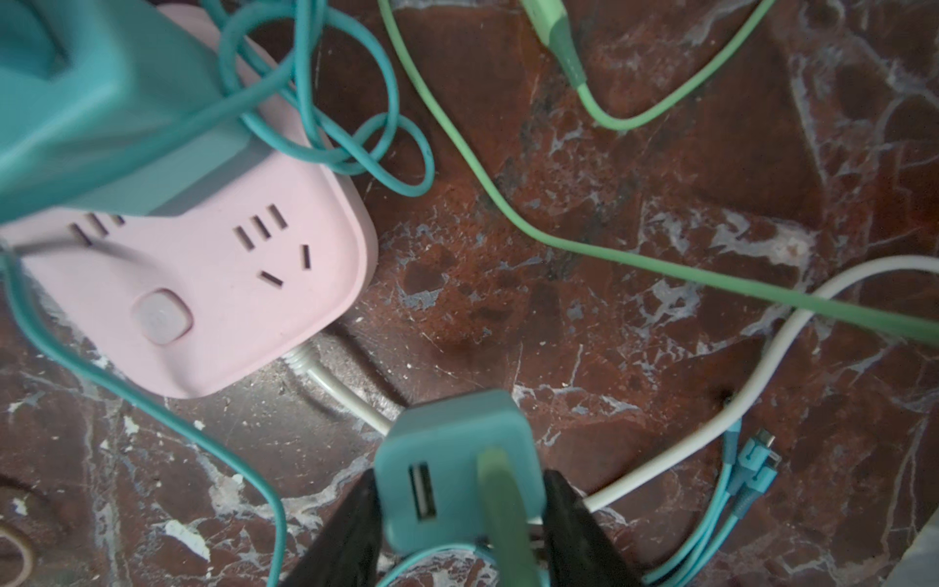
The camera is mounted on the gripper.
Compared with the button located at column 161, row 312, which side edge of the frame is the teal plug located at column 438, row 465 farther from, right or left?
A) left B) right
A)
Suppose the picture is rotated 270 degrees clockwise. Is the button located at column 161, row 312 then in the bottom or top half?
A) bottom B) top
A)
